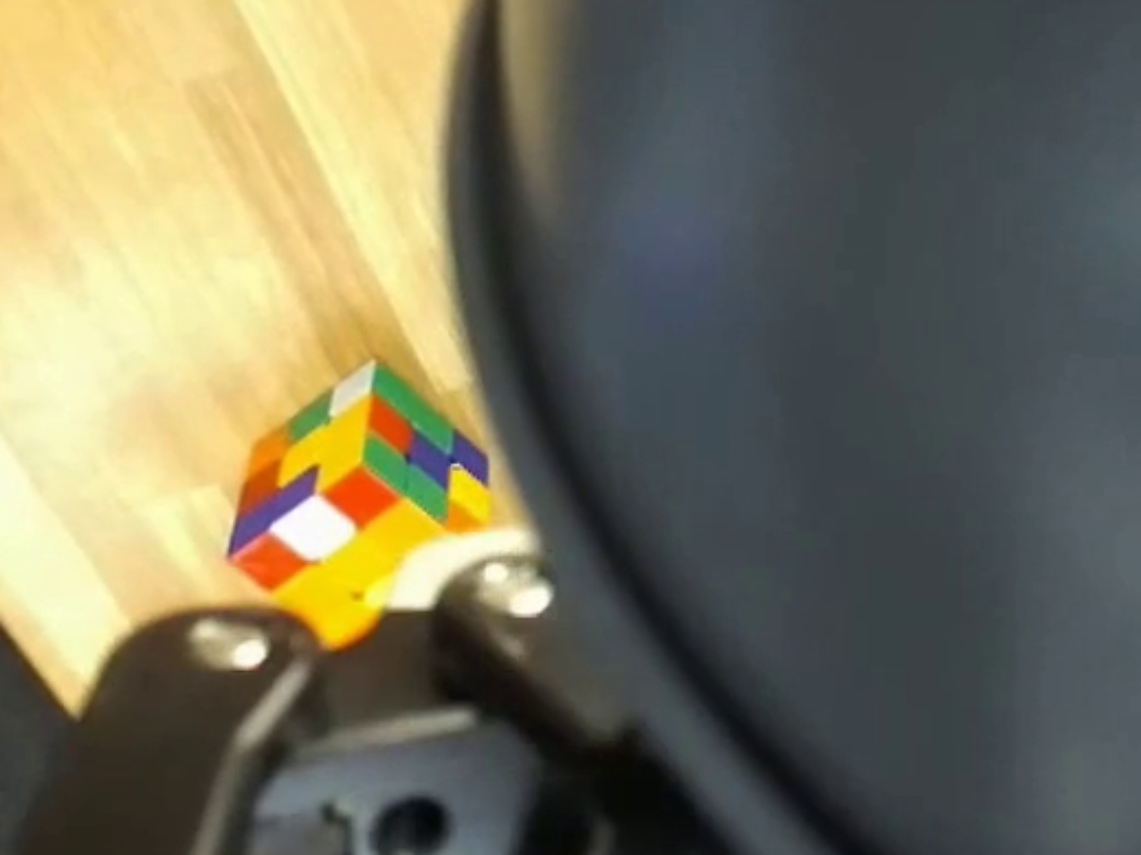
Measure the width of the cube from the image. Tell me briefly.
Approximately 7.5cm.
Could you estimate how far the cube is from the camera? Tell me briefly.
Somewhere near 48.5cm.
